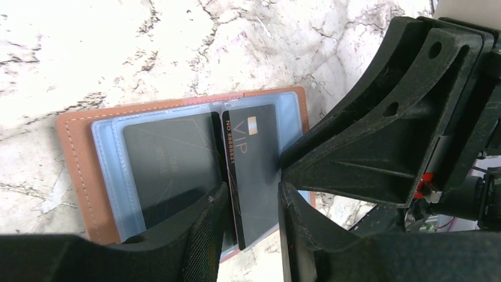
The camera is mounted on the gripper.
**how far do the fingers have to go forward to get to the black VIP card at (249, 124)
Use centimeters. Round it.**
about 4 cm

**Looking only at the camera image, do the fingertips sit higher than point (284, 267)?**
yes

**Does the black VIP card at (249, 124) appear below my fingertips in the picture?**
no

